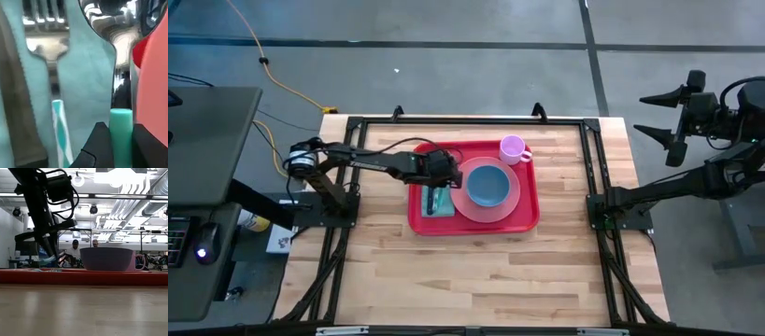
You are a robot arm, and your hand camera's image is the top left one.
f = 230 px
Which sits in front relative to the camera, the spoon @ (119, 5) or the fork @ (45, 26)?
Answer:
The spoon.
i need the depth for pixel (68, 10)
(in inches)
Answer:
6.2 inches.
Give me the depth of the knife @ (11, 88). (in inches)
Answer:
5.8 inches.
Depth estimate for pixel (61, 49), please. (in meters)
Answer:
0.155 meters.
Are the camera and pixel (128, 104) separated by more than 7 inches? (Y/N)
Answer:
N.
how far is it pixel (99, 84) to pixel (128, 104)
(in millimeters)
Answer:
57 millimeters.
